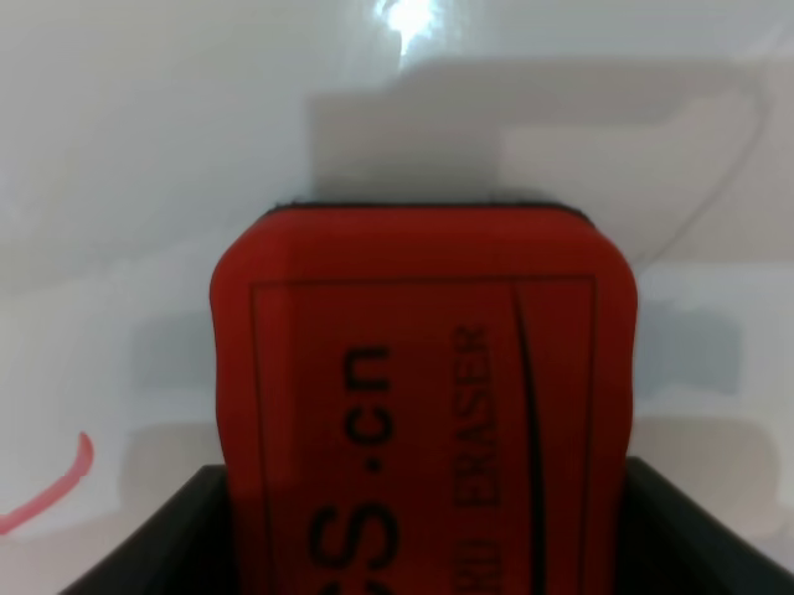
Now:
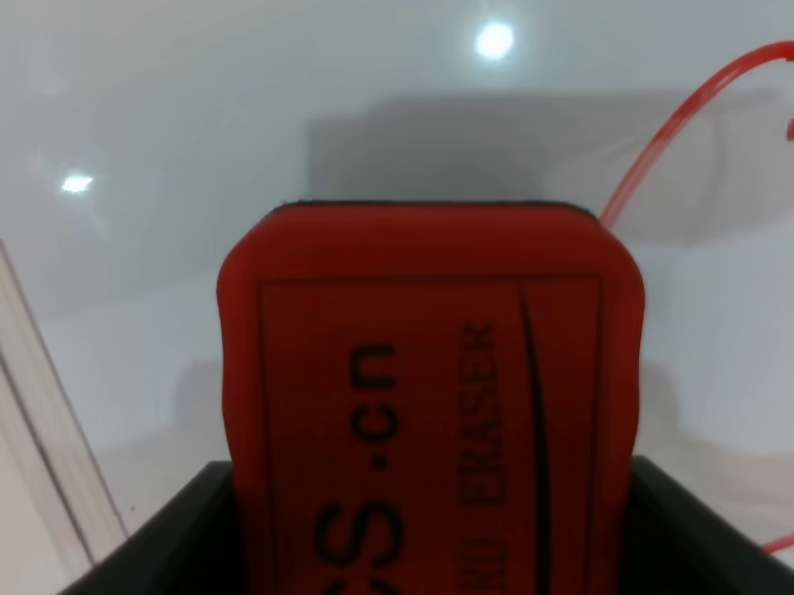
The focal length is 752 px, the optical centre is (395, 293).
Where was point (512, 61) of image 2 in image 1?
out of view
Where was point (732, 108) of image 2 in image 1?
out of view
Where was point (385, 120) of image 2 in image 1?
out of view
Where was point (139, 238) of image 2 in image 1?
out of view
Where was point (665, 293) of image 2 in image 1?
out of view
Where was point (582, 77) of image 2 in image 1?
out of view
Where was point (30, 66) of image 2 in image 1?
out of view
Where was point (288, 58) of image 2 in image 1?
out of view
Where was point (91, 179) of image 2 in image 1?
out of view
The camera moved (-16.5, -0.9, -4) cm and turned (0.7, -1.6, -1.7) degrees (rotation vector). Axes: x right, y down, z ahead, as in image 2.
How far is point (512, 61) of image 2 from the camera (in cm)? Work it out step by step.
Same point in image 1: out of view, so can't triangulate
Estimated depth ≈ 15.1 cm
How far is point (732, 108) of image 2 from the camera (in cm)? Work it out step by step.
Same point in image 1: out of view, so can't triangulate
Estimated depth ≈ 15.2 cm
